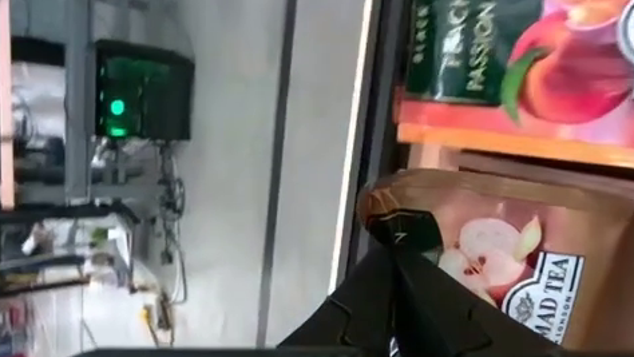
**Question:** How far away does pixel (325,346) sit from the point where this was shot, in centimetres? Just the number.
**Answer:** 6.0

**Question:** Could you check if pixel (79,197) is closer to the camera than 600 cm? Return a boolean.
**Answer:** True

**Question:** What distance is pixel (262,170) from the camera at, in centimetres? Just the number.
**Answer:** 191.4

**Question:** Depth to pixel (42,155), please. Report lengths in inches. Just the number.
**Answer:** 99.9

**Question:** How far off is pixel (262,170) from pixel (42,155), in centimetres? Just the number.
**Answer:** 143.6

